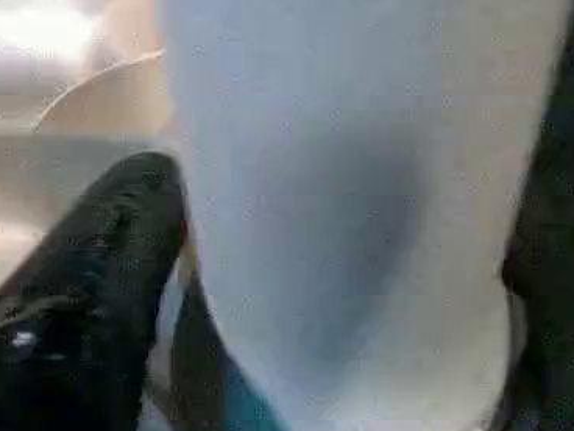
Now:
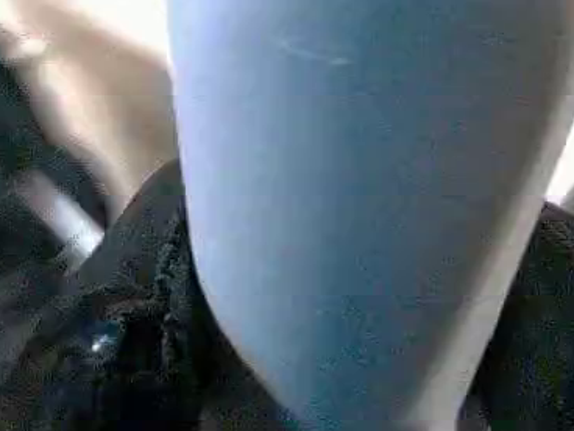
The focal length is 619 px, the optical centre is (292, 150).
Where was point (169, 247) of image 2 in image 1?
on the gripper
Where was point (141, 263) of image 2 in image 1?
on the gripper
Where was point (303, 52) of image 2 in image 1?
moved
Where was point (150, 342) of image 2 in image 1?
on the gripper
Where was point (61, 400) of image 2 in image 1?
on the gripper
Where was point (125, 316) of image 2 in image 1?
on the gripper
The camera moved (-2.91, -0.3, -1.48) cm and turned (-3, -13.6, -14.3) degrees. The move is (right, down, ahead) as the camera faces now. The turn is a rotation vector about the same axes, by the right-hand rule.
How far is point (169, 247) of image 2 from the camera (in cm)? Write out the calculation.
In image 1: it moves with the camera, so can't triangulate
Estimated depth ≈ 7.6 cm
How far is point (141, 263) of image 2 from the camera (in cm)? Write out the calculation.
In image 1: it moves with the camera, so can't triangulate
Estimated depth ≈ 7.3 cm
